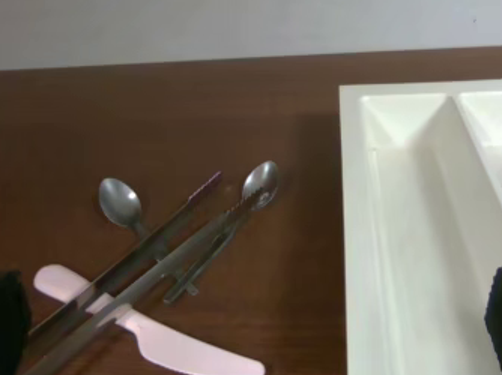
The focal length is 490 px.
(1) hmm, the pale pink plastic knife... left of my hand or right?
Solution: left
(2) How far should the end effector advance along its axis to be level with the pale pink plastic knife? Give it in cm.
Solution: around 11.9 cm
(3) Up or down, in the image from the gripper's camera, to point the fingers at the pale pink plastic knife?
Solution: down
